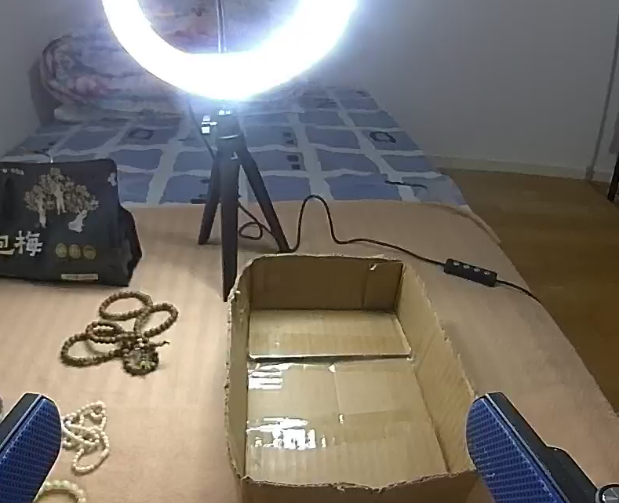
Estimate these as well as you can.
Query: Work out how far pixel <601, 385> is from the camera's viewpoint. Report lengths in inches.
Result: 35 in
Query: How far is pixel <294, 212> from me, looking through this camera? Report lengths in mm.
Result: 725 mm
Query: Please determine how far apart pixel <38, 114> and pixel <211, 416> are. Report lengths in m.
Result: 1.17 m
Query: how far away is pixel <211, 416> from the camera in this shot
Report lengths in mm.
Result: 380 mm
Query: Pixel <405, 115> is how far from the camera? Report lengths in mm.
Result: 1813 mm
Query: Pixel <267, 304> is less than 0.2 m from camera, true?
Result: no
